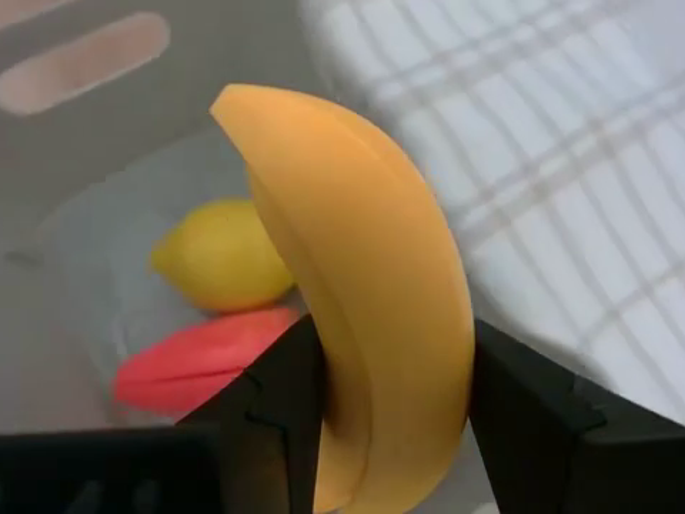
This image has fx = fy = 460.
Query: Which of these is closer to the viewer: the spot at pixel x=97, y=59 or the spot at pixel x=224, y=329?
[A] the spot at pixel x=97, y=59
[B] the spot at pixel x=224, y=329
Result: B
Query: Depth to the small round yellow fruit at x=221, y=257, please.
[A] 0.113 meters
[B] 0.162 meters
[C] 0.233 meters
[D] 0.334 meters
Result: B
Query: What's the additional depth of the orange-red carrot at x=197, y=374 compared with the banana at x=364, y=257?
[A] 0.075 meters
[B] 0.158 meters
Result: A
Query: The spot at pixel x=241, y=43 or the spot at pixel x=430, y=212, which one's closer?
[A] the spot at pixel x=430, y=212
[B] the spot at pixel x=241, y=43
Result: A
Query: Would the spot at pixel x=90, y=253 be more than 0.1 meters from the camera in this shot?
[A] Yes
[B] No
Result: A
Query: How much farther into the scene does the spot at pixel x=501, y=30 lie than the spot at pixel x=350, y=473?
[A] 0.259 meters
[B] 0.131 meters
Result: B
Query: How far apart are the spot at pixel x=350, y=473 and the small round yellow fruit at x=221, y=257 in real space, point to point?
[A] 0.050 meters
[B] 0.090 meters
Result: B
